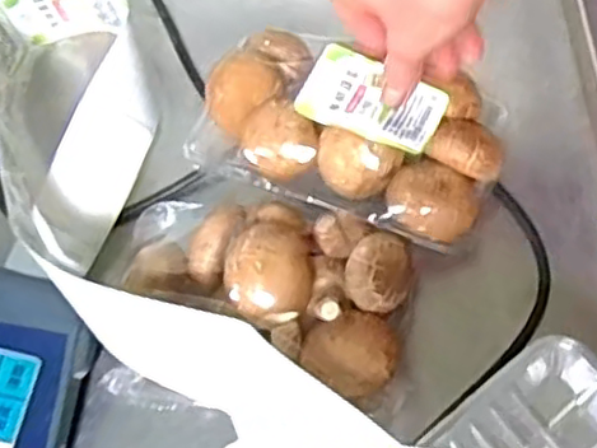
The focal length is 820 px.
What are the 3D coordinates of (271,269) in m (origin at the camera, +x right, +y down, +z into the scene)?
(-0.014, 0.024, 0.449)

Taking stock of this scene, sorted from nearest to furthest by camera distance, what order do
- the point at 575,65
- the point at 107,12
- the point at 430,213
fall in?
the point at 430,213, the point at 575,65, the point at 107,12

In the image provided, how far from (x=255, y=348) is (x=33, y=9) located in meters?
0.291

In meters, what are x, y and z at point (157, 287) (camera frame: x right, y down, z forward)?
(-0.079, 0.035, 0.482)

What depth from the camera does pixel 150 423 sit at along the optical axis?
50.0 cm

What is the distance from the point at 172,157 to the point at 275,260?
0.141 metres

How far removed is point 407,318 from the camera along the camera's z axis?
0.463 meters

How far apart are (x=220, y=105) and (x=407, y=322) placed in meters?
0.165

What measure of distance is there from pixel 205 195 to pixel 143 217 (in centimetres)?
4.1

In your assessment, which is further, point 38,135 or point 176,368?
point 38,135

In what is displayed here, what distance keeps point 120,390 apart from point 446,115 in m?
0.244

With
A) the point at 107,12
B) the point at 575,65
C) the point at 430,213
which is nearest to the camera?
the point at 430,213

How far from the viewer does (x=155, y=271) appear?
48.5 cm

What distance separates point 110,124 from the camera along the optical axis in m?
0.539

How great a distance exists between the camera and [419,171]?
18.22 inches

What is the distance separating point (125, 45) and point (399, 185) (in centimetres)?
21.2

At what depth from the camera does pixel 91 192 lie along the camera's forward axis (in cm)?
52.5

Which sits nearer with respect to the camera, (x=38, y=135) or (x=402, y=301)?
(x=402, y=301)

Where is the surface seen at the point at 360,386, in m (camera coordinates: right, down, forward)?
(0.033, 0.084, 0.434)

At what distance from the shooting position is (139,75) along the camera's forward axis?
54.6cm

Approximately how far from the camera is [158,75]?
57.2 centimetres

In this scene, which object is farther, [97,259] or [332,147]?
[97,259]

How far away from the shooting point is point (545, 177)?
0.497m
